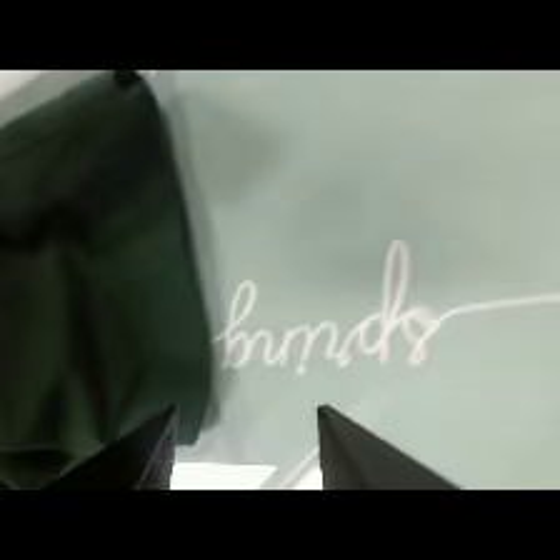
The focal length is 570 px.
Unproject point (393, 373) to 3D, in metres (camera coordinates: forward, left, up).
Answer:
(0.221, -0.058, -0.024)

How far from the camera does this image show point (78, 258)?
300 mm

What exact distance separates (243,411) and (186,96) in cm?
14.3

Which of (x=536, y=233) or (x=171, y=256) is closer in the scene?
(x=536, y=233)

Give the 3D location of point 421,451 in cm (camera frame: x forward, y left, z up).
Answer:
(22.5, -7.0, -5.5)

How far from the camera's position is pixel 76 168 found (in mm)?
279

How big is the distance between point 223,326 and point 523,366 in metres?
0.125

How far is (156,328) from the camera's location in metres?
0.283

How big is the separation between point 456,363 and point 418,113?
0.287 ft

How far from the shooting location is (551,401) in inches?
7.56

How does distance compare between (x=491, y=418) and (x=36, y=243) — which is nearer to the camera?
(x=491, y=418)

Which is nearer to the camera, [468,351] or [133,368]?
[468,351]

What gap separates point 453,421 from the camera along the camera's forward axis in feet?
0.700

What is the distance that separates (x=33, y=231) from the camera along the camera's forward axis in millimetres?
313

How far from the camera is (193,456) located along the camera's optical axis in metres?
0.304

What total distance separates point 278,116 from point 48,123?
13.1 cm

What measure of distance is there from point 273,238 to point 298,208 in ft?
0.057

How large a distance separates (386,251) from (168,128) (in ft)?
0.352

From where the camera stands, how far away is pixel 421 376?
21.5cm

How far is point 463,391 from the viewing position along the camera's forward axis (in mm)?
208

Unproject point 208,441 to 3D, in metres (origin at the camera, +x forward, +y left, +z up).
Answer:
(0.293, 0.018, -0.067)
